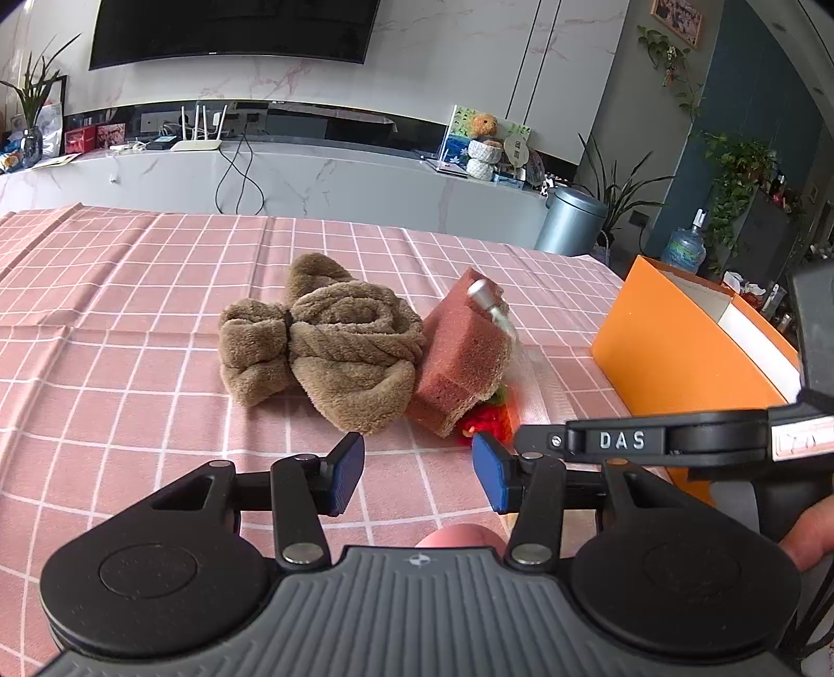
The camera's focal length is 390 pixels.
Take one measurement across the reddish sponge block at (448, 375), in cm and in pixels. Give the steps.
Physical size ≈ 7.7 cm
Edges: (420, 424), (485, 311)
Size in pixels = √((485 − 420)² + (424 − 311)²) = 130 px
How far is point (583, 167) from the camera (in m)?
1.744
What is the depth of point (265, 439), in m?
0.211
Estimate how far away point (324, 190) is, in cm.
134.3
